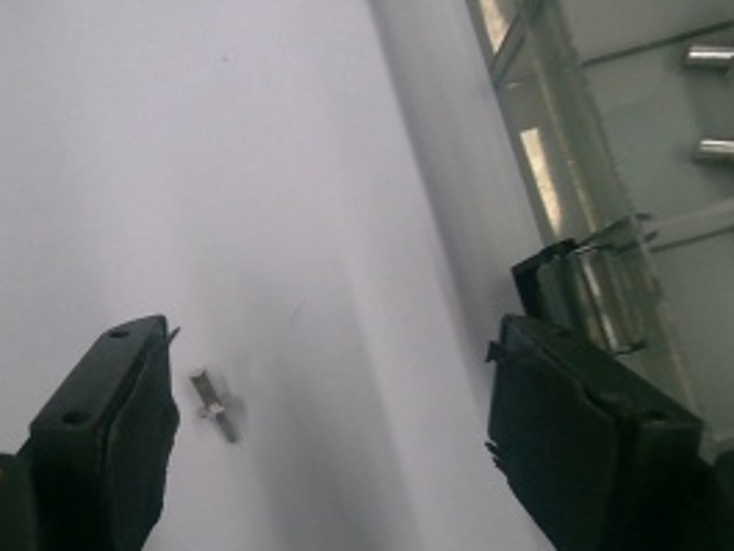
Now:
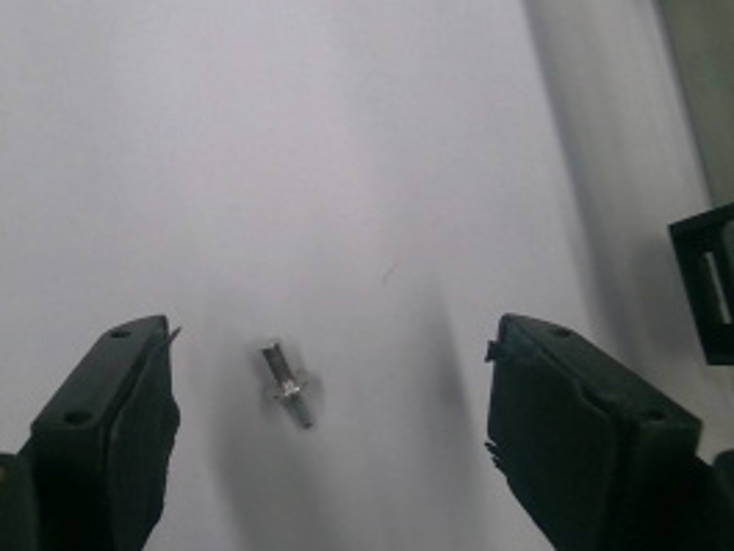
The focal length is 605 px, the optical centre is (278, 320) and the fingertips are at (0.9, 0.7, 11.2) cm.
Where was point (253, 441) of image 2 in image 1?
[189, 456]
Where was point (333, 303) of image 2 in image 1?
[251, 337]
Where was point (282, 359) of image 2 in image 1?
[208, 385]
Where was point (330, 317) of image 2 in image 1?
[250, 348]
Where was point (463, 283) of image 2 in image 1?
[360, 318]
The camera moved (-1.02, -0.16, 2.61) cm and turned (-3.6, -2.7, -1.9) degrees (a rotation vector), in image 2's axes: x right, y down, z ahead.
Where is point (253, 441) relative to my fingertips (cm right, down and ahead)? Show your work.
In image 1: (189, 456)
Lens distortion: small
Corrected for the turn = (189, 456) rotated by (3.6, 2.7, 1.9) degrees = (215, 413)
Parallax in x = 215 - 253 = -38 px
Pixels from centre = 215 - 278 = -63 px
Depth = (focal length * move right - pixels from centre * move ahead) / parallax = (605 * (-1.02) - (-63) * 2.61) / (-38) = (-617.1 - (-164.43)) / (-38) = -452.67 / (-38) = 11.9 cm
Right of the camera = (x - centre x) * depth / focal length = (253 - 278) * 11.9 / 605 = -0.5 cm
Down from the camera = (y - centre y) * depth / focal length = (441 - 320) * 11.9 / 605 = 2.4 cm
Offset = (right, down, depth) - fingertips = (-0.5, 2.4, 11.9) - (0.9, 0.7, 11.2) = (-1.4, 1.7, 0.7) cm
Would the fingertips close on that exact spot? no
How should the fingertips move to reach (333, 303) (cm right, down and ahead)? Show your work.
In image 1: (251, 337)
Lens distortion: small
Corrected for the turn = (251, 337) rotated by (3.6, 2.7, 1.9) degrees = (280, 299)
Parallax in x = 280 - 333 = -53 px
Pixels from centre = 280 - 278 = 2 px
Depth = (focal length * move right - pixels from centre * move ahead) / parallax = (605 * (-1.02) - 2 * 2.61) / (-53) = (-617.1 - 5.22) / (-53) = -622.32 / (-53) = 11.7 cm
Right of the camera = (x - centre x) * depth / focal length = (333 - 278) * 11.7 / 605 = 1.1 cm
Down from the camera = (y - centre y) * depth / focal length = (303 - 320) * 11.7 / 605 = -0.3 cm
Offset = (right, down, depth) - fingertips = (1.1, -0.3, 11.7) - (0.9, 0.7, 11.2) = (0.2, -1.0, 0.5) cm
Would the fingertips close on that exact spot? maybe
